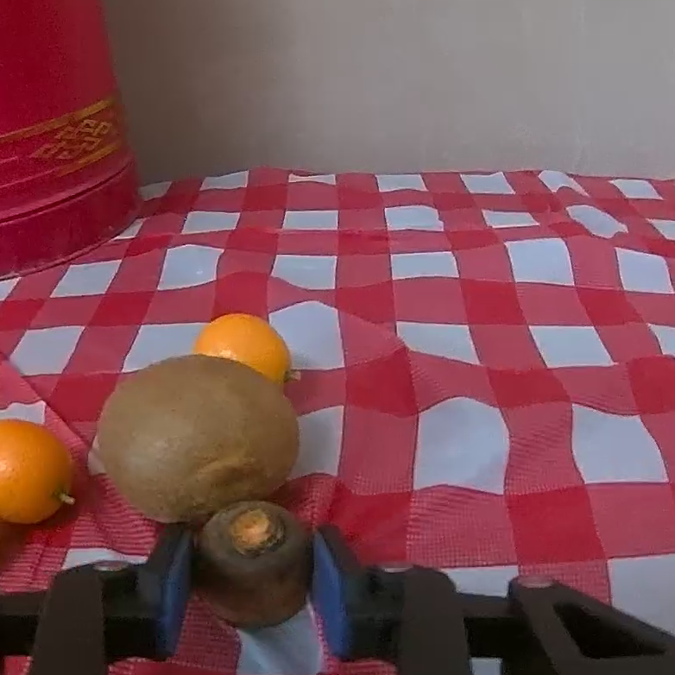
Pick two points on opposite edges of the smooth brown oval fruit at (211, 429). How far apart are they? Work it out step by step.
True size ≈ 5.3 cm
Endpoints: (106, 468), (288, 402)
Apparent size = √((288 − 106)² + (468 − 402)²) = 194 px
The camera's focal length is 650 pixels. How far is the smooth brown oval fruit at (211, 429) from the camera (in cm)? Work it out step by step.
Depth = focal length × true size ÷ apparent size = 650 × 5.3 ÷ 194 = 17.8 cm
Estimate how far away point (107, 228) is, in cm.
36.4
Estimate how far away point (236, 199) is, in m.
0.390
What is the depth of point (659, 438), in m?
0.191
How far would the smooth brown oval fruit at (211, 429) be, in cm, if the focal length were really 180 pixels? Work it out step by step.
Depth = focal length × true size ÷ apparent size = 180 × 5.3 ÷ 194 = 4.9 cm
